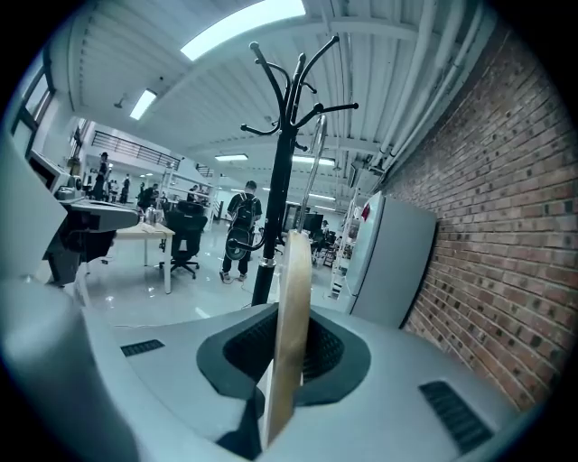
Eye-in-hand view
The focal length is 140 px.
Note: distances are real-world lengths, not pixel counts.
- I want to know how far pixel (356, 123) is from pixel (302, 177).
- roughly 2.73 m
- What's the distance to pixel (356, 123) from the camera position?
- roughly 1.76 m
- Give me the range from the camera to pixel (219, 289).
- roughly 1.75 m
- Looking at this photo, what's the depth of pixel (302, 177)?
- roughly 4.41 m
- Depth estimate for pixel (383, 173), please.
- roughly 2.37 m
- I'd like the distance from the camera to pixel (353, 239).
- roughly 2.49 m
